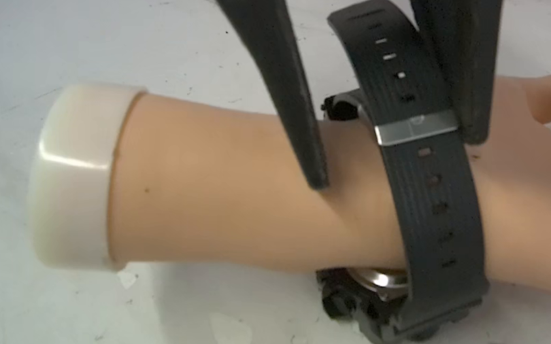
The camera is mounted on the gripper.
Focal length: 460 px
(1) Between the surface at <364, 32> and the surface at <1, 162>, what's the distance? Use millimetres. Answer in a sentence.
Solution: The distance of the surface at <364, 32> from the surface at <1, 162> is about 191 millimetres.
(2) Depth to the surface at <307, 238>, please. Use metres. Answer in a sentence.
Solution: The distance between the lens and the surface at <307, 238> is 0.124 metres.
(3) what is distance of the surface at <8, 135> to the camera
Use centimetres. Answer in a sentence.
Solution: The estimated depth of the surface at <8, 135> from the camera is 25.1 centimetres.
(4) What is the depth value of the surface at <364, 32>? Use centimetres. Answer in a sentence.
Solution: From the viewpoint of this photo, the surface at <364, 32> is 12.0 centimetres away.
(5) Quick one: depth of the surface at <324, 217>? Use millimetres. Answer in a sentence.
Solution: The surface at <324, 217> appears at a camera distance of 121 millimetres.
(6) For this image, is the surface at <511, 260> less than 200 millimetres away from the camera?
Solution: yes
